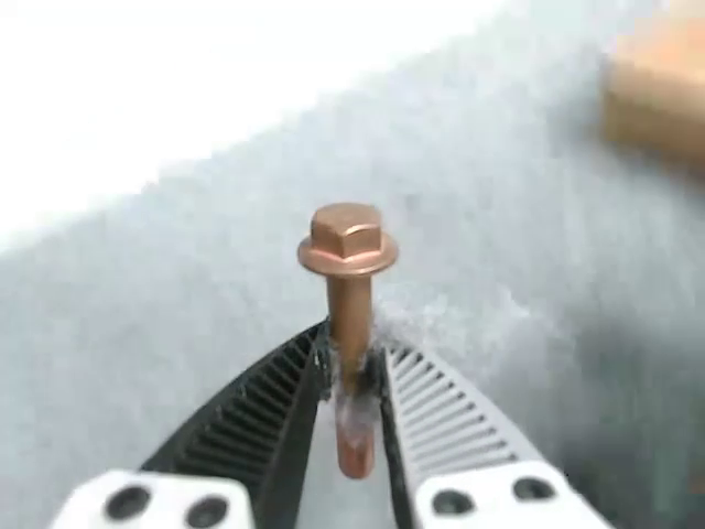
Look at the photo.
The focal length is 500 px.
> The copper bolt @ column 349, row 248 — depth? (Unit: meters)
0.103
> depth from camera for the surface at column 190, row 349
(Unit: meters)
0.256
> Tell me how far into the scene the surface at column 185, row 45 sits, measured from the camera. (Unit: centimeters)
37.6
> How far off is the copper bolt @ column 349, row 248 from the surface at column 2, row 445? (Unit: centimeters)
24.7
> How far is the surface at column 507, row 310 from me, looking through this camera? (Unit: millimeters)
218
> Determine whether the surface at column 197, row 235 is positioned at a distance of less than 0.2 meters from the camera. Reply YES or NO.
NO.
